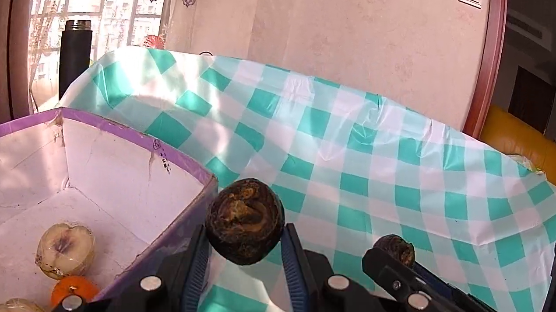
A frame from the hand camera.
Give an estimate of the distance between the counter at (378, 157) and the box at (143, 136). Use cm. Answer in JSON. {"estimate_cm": 45.6}
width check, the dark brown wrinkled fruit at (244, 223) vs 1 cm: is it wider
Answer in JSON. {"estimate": true}
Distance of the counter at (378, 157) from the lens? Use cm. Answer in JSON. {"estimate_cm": 51.1}
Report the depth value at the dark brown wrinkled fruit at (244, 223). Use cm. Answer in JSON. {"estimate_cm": 10.7}
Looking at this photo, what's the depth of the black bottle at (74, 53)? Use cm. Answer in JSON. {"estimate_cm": 40.0}
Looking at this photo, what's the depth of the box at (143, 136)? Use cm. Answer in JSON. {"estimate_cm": 24.2}
